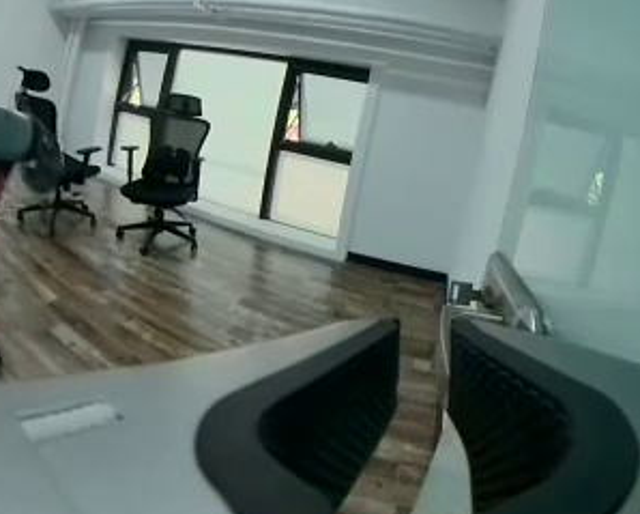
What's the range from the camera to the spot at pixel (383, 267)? 2.84 meters
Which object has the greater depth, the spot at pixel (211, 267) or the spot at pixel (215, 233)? the spot at pixel (215, 233)
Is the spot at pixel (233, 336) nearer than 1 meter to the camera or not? no
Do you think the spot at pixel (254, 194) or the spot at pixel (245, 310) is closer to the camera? the spot at pixel (245, 310)
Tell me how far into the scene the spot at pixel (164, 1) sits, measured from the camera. 2.32 meters
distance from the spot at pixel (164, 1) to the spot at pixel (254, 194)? 2.00 meters
